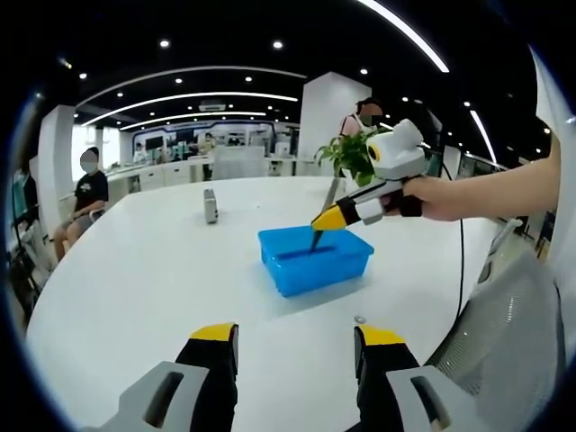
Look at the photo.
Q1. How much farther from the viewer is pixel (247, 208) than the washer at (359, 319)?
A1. It's 36 centimetres deeper.

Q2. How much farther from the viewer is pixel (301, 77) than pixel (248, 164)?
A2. It's 129 centimetres deeper.

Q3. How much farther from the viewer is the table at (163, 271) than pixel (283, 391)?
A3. It's 14 centimetres deeper.

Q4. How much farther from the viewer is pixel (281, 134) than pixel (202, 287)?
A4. It's 429 centimetres deeper.

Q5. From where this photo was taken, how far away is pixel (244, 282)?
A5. 28 centimetres.

